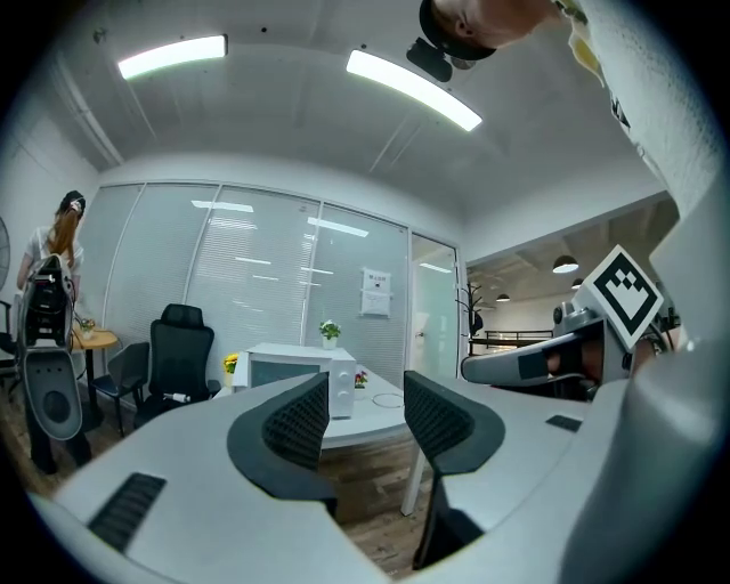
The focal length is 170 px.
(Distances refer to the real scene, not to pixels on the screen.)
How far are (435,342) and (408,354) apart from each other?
18.55 inches

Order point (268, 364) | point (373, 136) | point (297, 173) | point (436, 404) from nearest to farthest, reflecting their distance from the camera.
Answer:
point (436, 404), point (268, 364), point (297, 173), point (373, 136)

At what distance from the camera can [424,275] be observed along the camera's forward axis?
2.184 meters

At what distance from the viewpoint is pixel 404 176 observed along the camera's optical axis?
2307 mm

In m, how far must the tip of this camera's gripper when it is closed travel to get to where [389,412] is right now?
0.801

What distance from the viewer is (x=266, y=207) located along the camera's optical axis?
151.6 centimetres

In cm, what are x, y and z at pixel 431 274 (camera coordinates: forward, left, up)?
(224.4, -88.9, 21.8)

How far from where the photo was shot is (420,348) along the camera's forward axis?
6.485 ft

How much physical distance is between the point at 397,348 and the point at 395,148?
2.702 m

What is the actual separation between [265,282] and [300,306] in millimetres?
390

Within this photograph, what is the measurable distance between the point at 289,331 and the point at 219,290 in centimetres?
73.3

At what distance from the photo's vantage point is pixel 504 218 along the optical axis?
1.945 m

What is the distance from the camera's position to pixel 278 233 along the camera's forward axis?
1.534 meters

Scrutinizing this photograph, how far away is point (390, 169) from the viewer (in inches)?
87.54

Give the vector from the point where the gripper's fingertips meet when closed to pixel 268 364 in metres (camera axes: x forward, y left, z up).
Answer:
(0.517, 0.412, -0.255)

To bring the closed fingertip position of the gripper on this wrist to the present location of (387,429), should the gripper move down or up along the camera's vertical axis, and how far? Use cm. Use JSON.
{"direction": "down", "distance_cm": 50.9}

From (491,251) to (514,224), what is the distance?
0.505m

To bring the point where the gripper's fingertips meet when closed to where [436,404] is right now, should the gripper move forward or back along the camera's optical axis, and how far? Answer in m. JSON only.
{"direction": "back", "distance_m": 0.047}

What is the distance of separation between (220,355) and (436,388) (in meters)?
1.770

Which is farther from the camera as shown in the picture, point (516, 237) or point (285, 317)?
point (516, 237)

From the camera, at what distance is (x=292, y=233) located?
158.9cm

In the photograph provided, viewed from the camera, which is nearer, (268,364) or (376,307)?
(268,364)

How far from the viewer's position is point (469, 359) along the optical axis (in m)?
0.140

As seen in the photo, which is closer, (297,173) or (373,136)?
(297,173)

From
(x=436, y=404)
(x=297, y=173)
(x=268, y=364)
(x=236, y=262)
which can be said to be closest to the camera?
(x=436, y=404)

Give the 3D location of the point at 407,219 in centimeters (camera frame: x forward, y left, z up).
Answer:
(218.9, -56.0, 95.5)

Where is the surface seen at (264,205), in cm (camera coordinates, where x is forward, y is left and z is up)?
(150.7, 104.1, 86.4)
